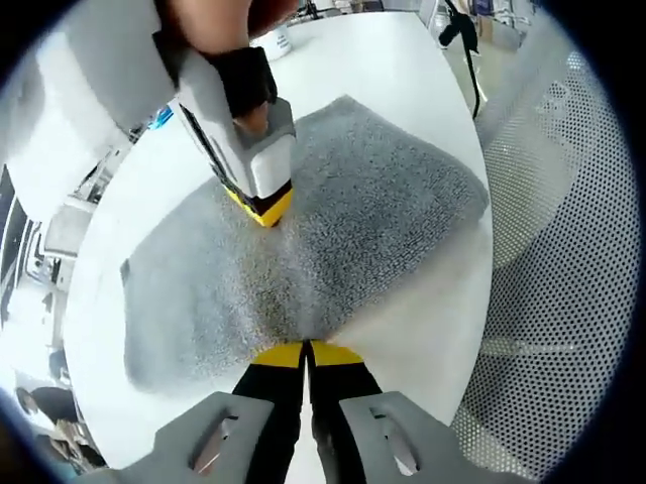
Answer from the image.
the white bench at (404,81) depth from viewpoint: 21.1 cm
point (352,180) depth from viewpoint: 14.4 cm
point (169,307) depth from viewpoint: 15.0 cm
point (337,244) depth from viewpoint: 13.2 cm
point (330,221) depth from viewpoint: 13.8 cm
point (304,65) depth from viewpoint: 32.4 cm
